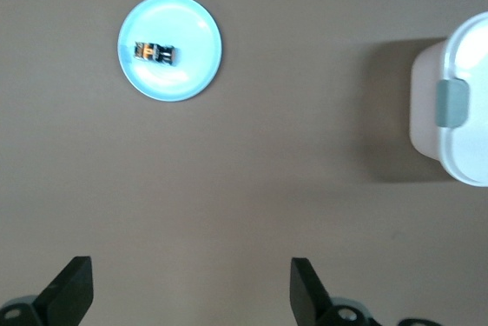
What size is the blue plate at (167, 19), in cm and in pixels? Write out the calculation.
Real span ≈ 18.6 cm
Edges: (132, 10), (207, 85)
Span in pixels = √((207 − 132)² + (85 − 10)²) = 106 px
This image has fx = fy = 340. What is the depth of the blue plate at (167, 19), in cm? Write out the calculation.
Depth = focal length × real span ÷ span in pixels = 340 × 18.6 ÷ 106 = 59.7 cm
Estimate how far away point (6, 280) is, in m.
0.698
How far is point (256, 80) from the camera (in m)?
0.616
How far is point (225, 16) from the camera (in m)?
0.604
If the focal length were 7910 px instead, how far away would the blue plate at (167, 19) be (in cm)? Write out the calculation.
Depth = focal length × real span ÷ span in pixels = 7910 × 18.6 ÷ 106 = 1388.0 cm
